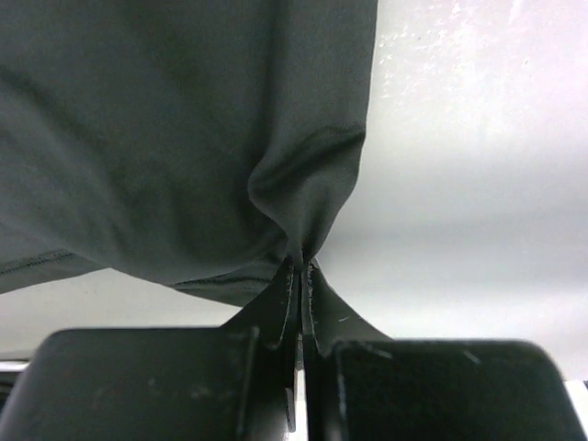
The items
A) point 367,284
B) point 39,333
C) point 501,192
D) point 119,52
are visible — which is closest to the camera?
point 119,52

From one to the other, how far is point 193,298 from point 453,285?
14.8 cm

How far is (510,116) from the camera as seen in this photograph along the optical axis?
0.122m

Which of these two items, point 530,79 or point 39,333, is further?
point 39,333

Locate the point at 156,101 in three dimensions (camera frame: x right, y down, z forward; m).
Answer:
(-0.045, -0.037, 0.112)

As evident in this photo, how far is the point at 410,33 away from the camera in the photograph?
0.331 ft

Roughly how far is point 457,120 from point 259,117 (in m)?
0.068

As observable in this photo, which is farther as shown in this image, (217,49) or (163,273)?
(163,273)

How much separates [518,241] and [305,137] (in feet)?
0.412

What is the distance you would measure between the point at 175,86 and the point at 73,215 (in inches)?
2.83

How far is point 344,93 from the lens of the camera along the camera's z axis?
0.362 ft

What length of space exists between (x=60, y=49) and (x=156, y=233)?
76 mm

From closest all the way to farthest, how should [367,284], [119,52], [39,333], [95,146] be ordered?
[119,52]
[95,146]
[367,284]
[39,333]

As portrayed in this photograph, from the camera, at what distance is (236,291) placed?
193 millimetres

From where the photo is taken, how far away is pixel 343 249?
0.576ft

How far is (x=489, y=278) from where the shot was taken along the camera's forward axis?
0.659 ft

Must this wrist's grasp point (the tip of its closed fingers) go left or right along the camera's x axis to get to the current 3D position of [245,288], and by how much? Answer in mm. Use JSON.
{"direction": "left", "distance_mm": 29}

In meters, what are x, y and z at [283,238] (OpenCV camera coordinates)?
(-0.007, 0.008, 0.157)

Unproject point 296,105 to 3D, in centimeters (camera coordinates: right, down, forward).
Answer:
(-0.1, -3.6, 11.1)

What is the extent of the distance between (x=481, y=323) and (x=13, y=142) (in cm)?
27.3

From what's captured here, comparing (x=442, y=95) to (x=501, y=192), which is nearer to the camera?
(x=442, y=95)

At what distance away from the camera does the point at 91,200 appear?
0.450 ft

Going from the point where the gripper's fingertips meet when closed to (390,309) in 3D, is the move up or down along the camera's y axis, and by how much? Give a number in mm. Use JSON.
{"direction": "down", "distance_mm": 36}

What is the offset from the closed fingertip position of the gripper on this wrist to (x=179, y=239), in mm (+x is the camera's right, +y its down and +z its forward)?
(-53, -11, 6)

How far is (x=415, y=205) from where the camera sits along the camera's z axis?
0.505ft

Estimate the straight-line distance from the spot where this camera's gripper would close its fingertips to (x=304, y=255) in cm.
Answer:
0.5

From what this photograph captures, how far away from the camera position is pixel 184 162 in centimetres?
12.9
